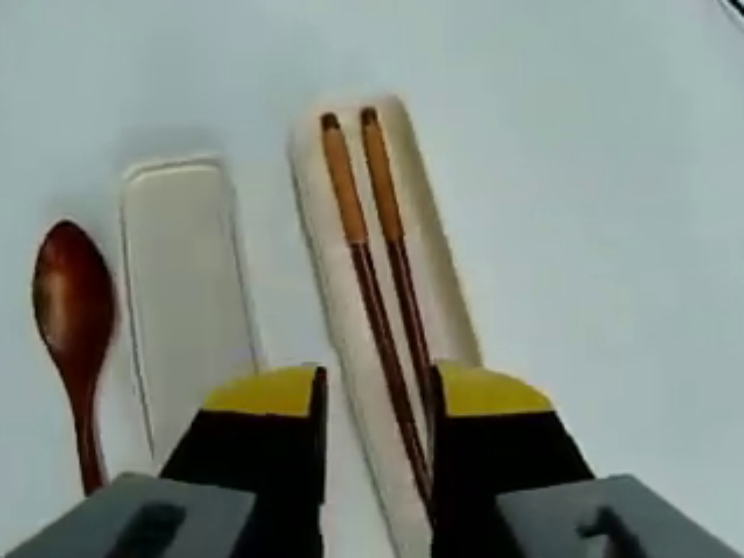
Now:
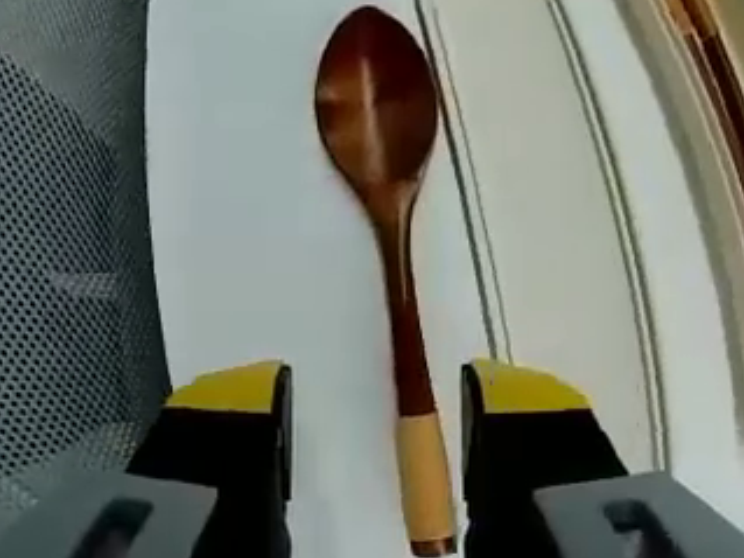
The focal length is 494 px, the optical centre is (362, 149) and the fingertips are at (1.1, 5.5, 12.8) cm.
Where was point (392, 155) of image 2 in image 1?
[78, 343]
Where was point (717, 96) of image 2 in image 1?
[377, 301]
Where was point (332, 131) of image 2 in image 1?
[43, 316]
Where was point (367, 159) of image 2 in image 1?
[60, 346]
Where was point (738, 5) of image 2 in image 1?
[425, 199]
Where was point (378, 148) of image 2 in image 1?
[67, 337]
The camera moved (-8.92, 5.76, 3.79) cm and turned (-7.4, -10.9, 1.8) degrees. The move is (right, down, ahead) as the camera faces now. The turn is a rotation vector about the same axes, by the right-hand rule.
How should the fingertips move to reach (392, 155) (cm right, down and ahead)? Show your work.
In image 1: (78, 343)
Lens distortion: too large to triangulate
Depth ~ 15.3 cm
Right of the camera = (x - centre x) * depth / focal length = (392 - 362) * 15.3 / 494 = 0.9 cm
Down from the camera = (y - centre y) * depth / focal length = (155 - 149) * 15.3 / 494 = 0.2 cm
Offset = (right, down, depth) - fingertips = (0.9, 0.2, 15.3) - (1.1, 5.5, 12.8) = (-0.2, -5.3, 2.5) cm
Between the fingers? no
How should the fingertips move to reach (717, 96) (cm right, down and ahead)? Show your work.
In image 1: (377, 301)
Lens distortion: too large to triangulate
Depth ~ 15.4 cm
Right of the camera ~ 13.6 cm
Down from the camera ~ -2.0 cm
Offset = (right, down, depth) - fingertips = (13.6, -2.0, 15.4) - (1.1, 5.5, 12.8) = (12.5, -7.5, 2.6) cm
Between the fingers? no
